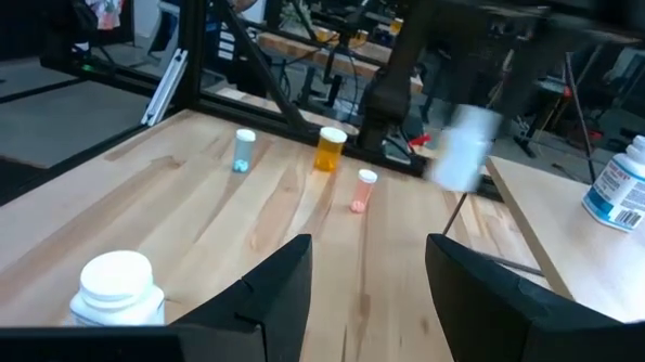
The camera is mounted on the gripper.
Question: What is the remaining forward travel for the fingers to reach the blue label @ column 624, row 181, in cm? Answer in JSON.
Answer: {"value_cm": 21.2}

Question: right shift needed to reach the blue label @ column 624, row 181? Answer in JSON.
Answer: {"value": true}

